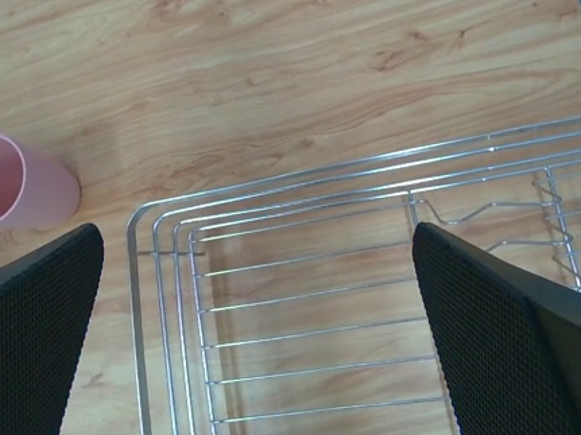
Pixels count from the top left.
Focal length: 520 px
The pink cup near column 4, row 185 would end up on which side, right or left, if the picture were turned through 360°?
left
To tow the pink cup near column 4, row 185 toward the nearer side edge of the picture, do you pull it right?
no
